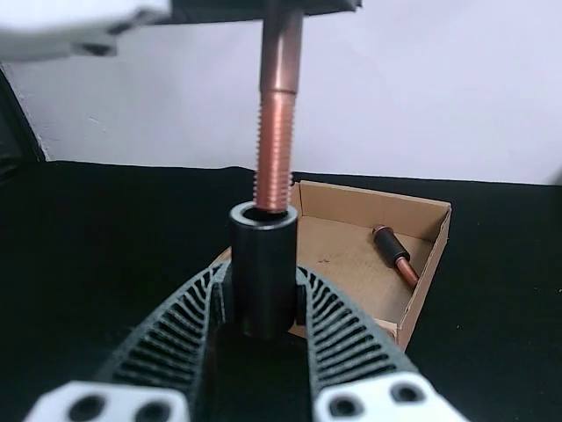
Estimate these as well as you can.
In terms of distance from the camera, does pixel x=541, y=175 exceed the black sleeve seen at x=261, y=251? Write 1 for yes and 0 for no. 1
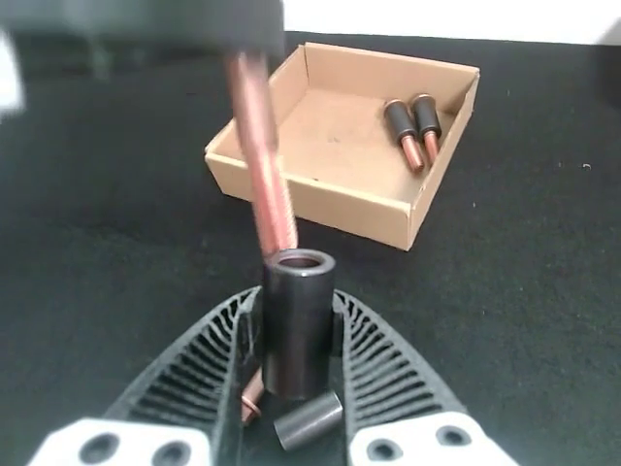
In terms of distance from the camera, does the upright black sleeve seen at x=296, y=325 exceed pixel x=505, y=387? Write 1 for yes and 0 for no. 0
